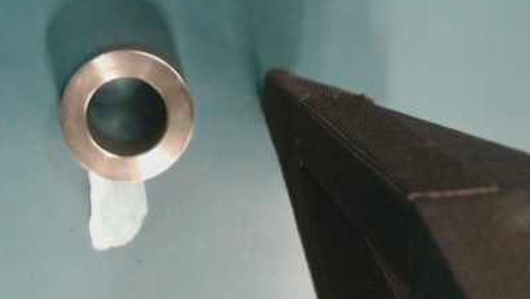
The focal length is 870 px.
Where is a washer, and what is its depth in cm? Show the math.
Pixel: (128, 114)
Opposite edges: (60, 114), (192, 114)
Apparent size = 192 − 60 = 132 px
Actual size ≈ 2.2 cm
Depth = focal length × actual size ÷ apparent size = 870 × 2.2 ÷ 132 = 14.5 cm
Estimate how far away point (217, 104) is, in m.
0.160
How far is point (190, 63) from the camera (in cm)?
16.0
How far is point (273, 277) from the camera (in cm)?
16.5
